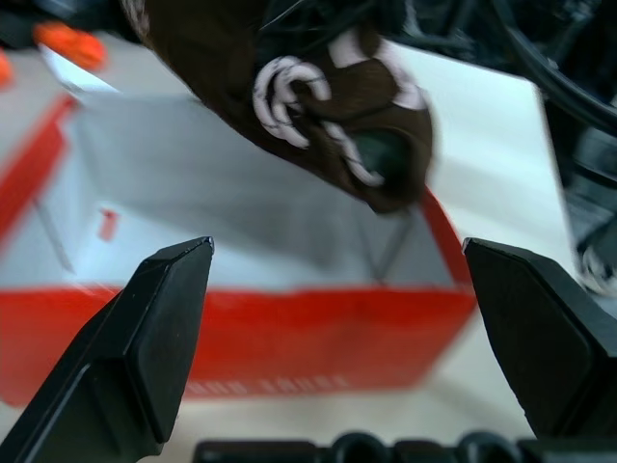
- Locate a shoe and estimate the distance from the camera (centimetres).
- <319, 87>, 15.3 centimetres
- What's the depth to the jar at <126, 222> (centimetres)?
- I can't answer that: there isn't a jar in the photo.
